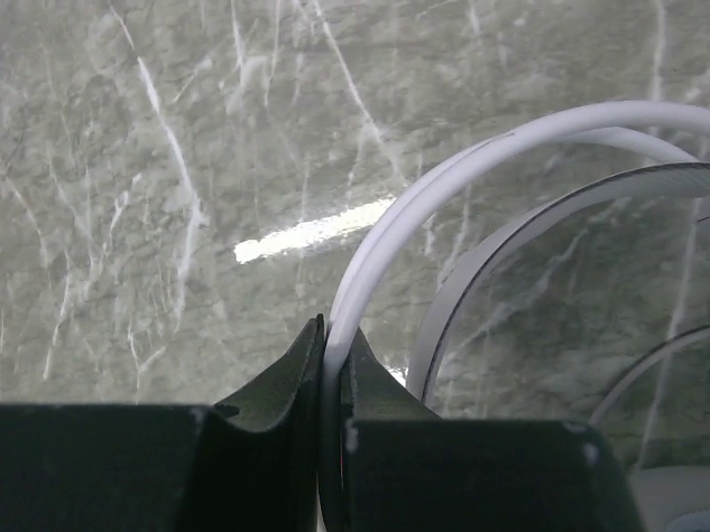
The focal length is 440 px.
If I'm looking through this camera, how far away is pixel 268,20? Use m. 0.229
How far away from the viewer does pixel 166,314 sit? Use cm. 27.2
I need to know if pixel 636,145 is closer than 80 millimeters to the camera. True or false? False.
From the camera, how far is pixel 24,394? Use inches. 12.4
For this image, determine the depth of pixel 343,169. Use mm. 230
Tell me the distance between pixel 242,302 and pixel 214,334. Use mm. 29
